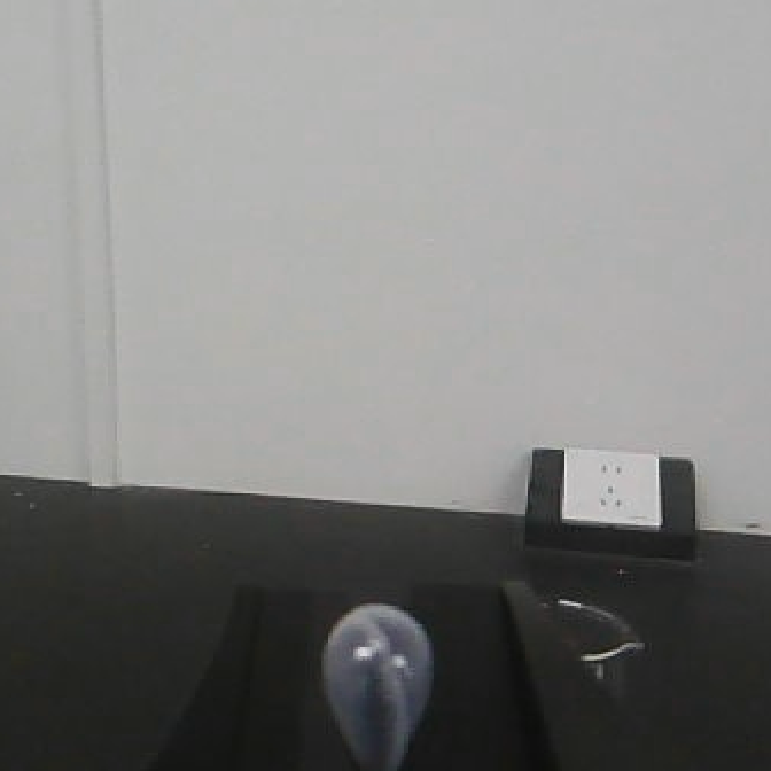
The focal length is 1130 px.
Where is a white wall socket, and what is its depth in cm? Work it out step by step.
Location: (611, 489)
Endpoints: (564, 485), (660, 491)
Span in the image = sqrt((660 - 564)^2 + (491 - 485)^2) = 96 px
True span ≈ 8.5 cm
Depth = focal length * true span / span in the image = 1130 * 8.5 / 96 = 100.1 cm
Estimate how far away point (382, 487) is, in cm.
111.4
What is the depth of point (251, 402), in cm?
111.7
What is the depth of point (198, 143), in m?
1.076
